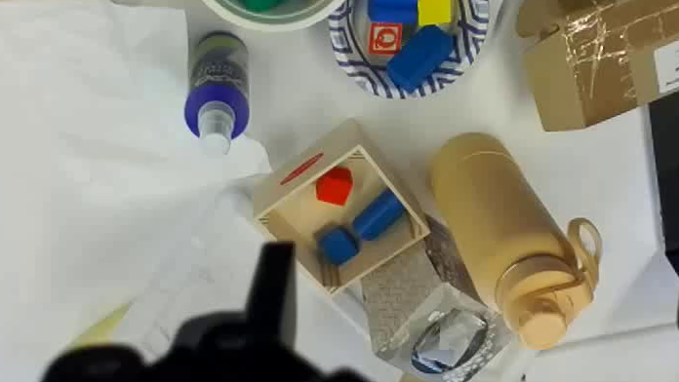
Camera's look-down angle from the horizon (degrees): 60
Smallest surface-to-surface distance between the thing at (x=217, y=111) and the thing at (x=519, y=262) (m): 0.218
